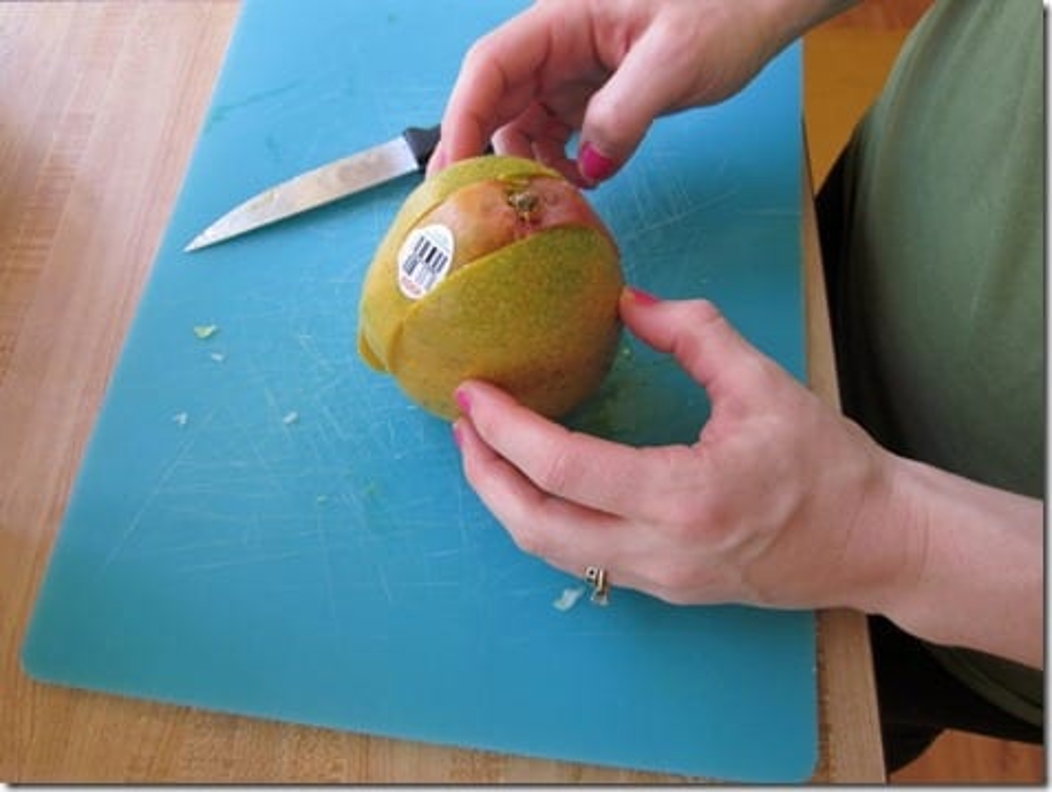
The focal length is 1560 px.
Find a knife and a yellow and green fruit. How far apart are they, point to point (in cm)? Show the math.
Knife: pixel (325, 184), depth ~ 63.1 cm
Yellow and green fruit: pixel (495, 290), depth ~ 50.3 cm
Difference in the image plane ~ 8.8 cm
Depth difference = 63.1 - 50.3 = 12.8 cm
Straight-line distance = sqrt(difference in the image plane**2 + depth difference**2) = sqrt(8.8**2 + 12.8**2) = 15.5 cm
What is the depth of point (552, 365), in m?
0.521
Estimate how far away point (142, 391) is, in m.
0.589
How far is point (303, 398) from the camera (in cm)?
58.7
